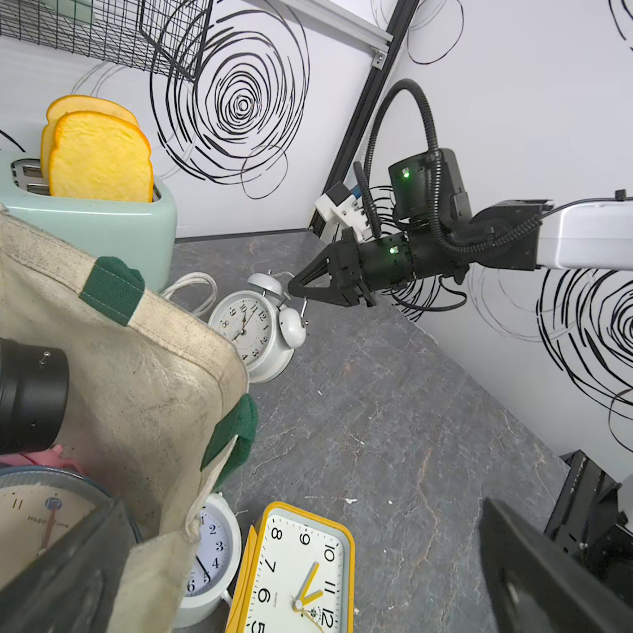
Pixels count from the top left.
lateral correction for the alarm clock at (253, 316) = Left
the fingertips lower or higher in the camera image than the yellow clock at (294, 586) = Higher
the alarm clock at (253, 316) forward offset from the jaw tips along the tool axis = 31.8 cm
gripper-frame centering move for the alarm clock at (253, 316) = 5.8 cm to the left and 12.7 cm down
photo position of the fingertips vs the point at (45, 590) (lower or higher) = Higher
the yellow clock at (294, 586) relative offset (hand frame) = 0.9 cm to the left, 27.9 cm down and 12.9 cm forward
